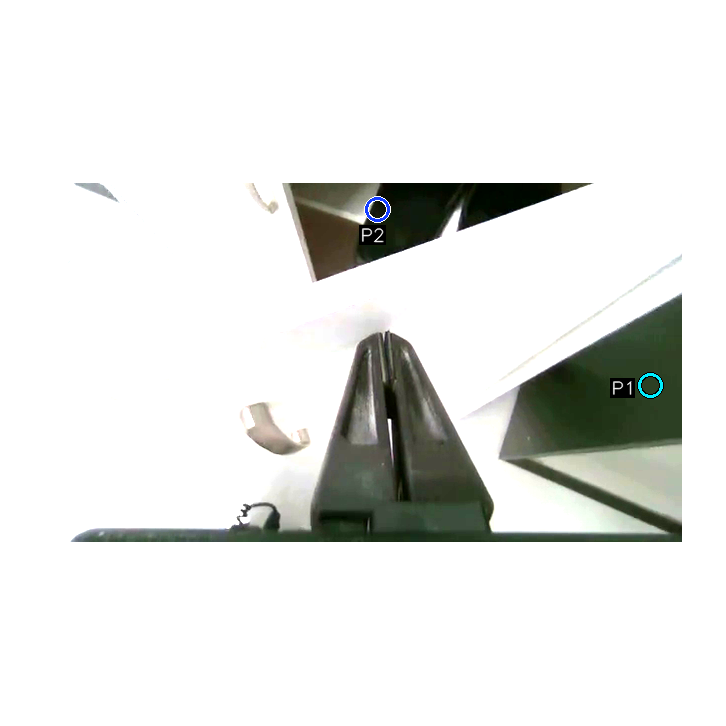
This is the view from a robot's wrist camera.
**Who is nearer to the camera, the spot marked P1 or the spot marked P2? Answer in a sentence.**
That's the spot marked P2.

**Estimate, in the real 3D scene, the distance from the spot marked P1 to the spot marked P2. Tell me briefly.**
Best guess: 45.0 centimetres.

